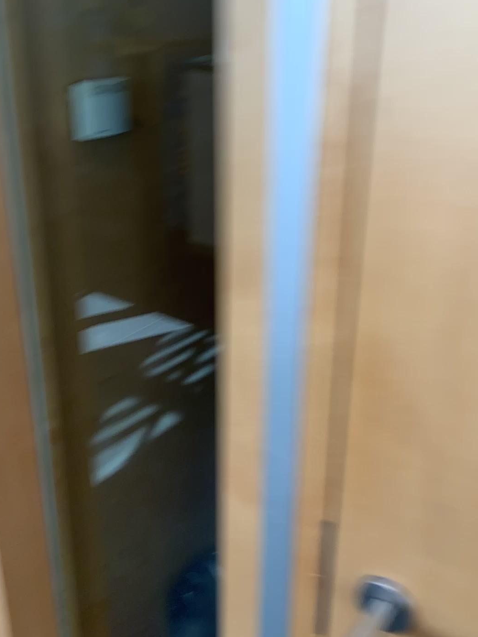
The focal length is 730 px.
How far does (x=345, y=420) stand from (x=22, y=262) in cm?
53

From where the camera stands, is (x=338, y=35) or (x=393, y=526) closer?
(x=338, y=35)

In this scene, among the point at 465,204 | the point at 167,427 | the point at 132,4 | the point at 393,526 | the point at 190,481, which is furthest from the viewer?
the point at 190,481

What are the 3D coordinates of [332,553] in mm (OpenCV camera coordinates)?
(87, 221, 690)

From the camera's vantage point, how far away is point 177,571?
167 centimetres

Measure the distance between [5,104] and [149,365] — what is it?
0.45 meters

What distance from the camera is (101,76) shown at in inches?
41.7

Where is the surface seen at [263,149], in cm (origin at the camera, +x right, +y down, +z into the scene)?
(2, -14, 59)

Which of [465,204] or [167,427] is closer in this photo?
[465,204]

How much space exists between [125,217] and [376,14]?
787 millimetres

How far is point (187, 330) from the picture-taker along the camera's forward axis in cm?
131

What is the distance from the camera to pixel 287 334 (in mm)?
631

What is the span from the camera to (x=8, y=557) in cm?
116

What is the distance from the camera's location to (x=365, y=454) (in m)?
0.62

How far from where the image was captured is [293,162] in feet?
1.86

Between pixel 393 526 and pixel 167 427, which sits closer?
pixel 393 526

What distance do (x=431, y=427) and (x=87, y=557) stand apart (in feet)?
3.15

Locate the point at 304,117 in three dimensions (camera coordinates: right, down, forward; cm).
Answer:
(5, -15, 55)

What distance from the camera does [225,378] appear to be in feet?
2.46

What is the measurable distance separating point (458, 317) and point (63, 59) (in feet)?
2.38

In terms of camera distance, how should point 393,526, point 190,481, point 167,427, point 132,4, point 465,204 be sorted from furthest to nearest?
1. point 190,481
2. point 167,427
3. point 132,4
4. point 393,526
5. point 465,204

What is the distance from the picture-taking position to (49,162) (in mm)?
1006

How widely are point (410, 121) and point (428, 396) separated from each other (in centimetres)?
21
